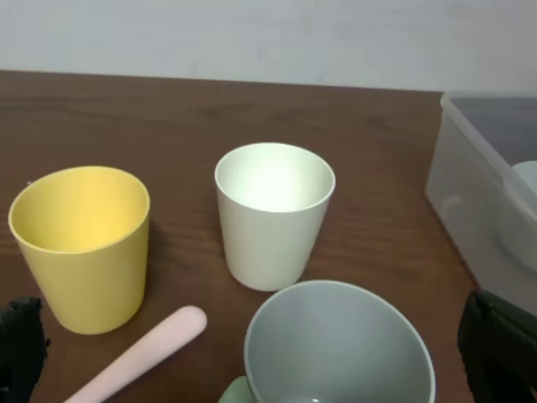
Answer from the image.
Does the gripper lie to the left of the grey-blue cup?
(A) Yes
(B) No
A
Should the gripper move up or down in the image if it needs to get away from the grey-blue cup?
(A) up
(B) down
A
